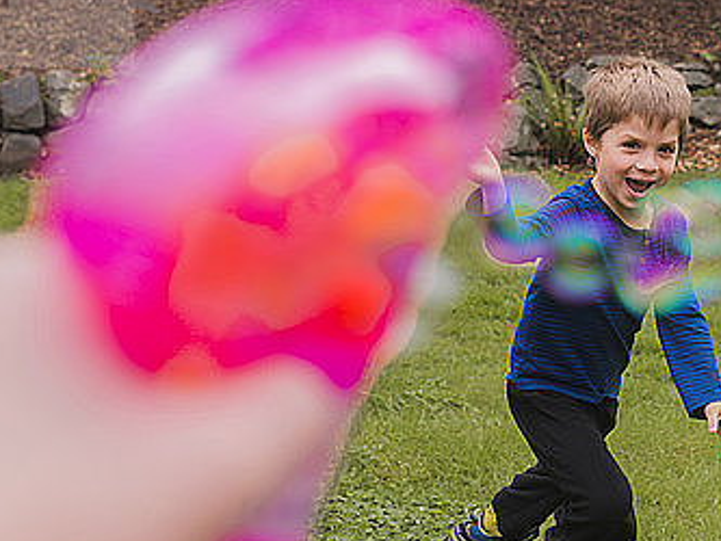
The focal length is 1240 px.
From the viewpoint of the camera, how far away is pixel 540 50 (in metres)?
9.33

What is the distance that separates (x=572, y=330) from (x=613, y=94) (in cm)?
64

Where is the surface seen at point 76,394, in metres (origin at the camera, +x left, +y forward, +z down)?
(0.10, 0.47, 0.05)

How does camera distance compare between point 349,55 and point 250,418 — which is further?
point 349,55

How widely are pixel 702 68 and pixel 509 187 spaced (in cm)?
617

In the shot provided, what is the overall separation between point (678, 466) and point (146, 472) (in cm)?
416

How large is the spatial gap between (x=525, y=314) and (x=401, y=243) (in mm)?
2898

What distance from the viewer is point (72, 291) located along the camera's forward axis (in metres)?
0.50

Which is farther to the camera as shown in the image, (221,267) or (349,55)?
(349,55)

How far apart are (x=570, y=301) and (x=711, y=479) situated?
4.41ft

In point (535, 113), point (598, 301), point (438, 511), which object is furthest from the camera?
point (535, 113)

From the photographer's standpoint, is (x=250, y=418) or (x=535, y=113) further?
(x=535, y=113)

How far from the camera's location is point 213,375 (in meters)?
0.49

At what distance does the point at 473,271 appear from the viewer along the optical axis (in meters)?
6.32

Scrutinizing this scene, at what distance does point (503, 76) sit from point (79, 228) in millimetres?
368

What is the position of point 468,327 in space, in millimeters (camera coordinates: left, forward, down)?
(-497, 5676, 263)

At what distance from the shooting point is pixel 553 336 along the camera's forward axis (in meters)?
3.33

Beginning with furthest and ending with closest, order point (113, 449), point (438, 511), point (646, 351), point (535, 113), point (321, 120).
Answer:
point (535, 113)
point (646, 351)
point (438, 511)
point (321, 120)
point (113, 449)

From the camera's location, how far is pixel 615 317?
130 inches

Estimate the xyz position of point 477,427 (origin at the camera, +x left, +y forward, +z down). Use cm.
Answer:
(-44, 464, 59)

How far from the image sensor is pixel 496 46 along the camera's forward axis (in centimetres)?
81

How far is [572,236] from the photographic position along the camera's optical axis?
10.5 feet

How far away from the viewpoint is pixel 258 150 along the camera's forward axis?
530mm
